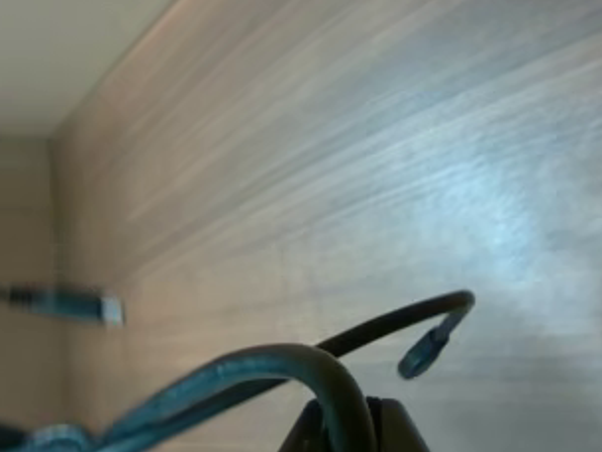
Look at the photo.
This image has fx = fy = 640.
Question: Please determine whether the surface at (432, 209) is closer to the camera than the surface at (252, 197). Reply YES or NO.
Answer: YES

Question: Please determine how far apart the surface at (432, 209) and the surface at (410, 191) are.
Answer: Just about 2.2 centimeters.

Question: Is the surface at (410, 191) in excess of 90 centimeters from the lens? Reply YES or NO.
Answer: NO

